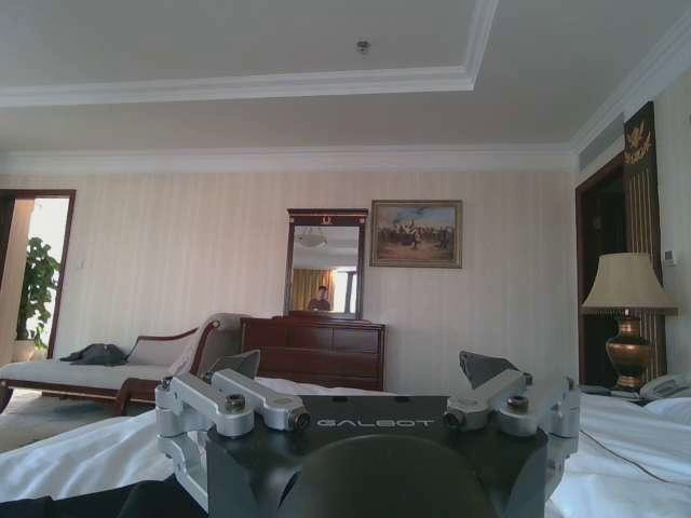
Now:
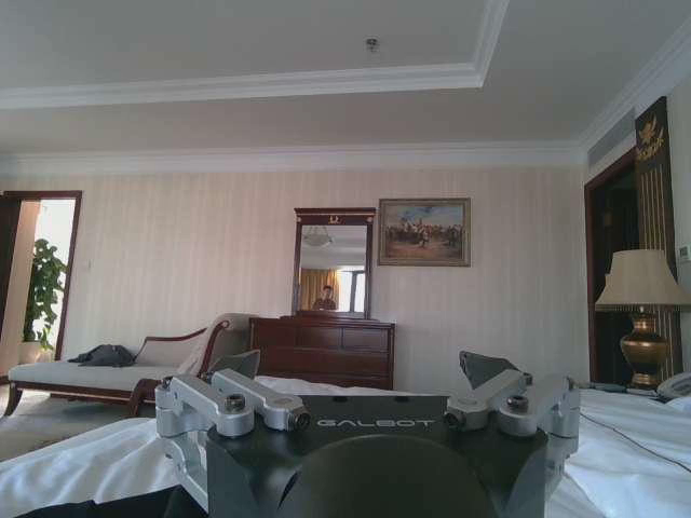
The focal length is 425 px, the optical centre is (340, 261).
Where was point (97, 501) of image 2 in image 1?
[57, 497]
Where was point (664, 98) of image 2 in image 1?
[651, 103]
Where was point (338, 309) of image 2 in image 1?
[332, 309]
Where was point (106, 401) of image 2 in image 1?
[97, 400]
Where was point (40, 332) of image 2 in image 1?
[33, 331]
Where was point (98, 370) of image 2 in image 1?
[90, 369]
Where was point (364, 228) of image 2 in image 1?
[356, 229]
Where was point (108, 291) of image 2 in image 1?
[101, 290]
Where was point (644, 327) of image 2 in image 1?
[629, 330]
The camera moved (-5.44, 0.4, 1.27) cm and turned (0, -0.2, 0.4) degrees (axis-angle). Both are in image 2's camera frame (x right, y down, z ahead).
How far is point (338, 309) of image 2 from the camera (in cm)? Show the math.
Same point in image 1: (332, 309)
Lens distortion: small
Without the rotation = (332, 309) rotated by (0, 0.2, -0.4) degrees = (334, 309)
Parallax in x = 334 - 338 = -4 px, too small to triangulate
Depth by eye ≈ 366.0 cm
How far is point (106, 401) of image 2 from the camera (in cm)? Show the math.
Same point in image 1: (97, 400)
Lens distortion: small
Without the rotation = (97, 400) rotated by (0, 0.2, -0.4) degrees = (100, 401)
Parallax in x = 100 - 106 = -6 px, too small to triangulate
Depth by eye ≈ 372.9 cm
